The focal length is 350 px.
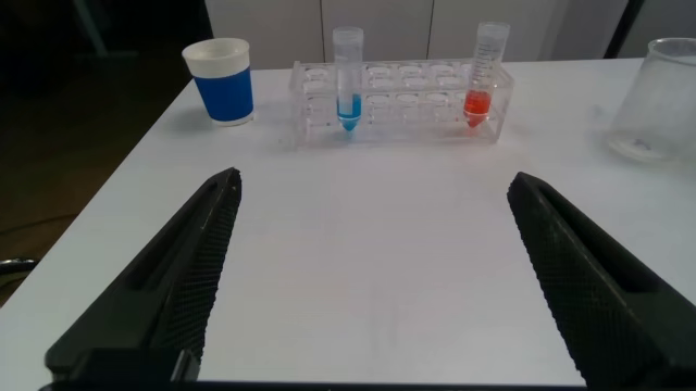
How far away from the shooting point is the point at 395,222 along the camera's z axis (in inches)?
12.55

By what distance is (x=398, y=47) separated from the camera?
1.34 metres

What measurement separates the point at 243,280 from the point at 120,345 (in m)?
0.22

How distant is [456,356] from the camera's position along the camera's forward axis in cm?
22.4

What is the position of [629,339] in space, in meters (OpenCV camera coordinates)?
(0.055, 0.028, 0.067)

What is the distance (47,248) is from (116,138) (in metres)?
0.80

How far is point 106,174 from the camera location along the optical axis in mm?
1681

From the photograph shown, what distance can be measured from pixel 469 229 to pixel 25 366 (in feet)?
1.11

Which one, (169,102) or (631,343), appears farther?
(169,102)

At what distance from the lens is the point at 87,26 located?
9.402 ft

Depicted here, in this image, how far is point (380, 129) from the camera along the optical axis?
0.41m

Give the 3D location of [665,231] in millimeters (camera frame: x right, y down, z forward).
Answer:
(279, 32, 300)

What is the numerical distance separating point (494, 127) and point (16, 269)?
136.9 centimetres

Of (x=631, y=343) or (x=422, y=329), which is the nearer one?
(x=631, y=343)

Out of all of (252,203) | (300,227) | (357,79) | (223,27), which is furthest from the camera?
(223,27)

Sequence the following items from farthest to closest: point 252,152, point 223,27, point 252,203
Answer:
1. point 223,27
2. point 252,152
3. point 252,203

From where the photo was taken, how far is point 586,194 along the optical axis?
33.8 cm

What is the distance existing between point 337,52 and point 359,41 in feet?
0.08

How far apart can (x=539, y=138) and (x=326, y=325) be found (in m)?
0.34

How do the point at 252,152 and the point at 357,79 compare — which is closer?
the point at 357,79

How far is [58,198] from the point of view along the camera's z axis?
1.56 meters

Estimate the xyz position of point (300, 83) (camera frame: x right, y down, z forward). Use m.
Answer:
(-0.046, -0.126, 0.397)

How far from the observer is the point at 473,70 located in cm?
37.8
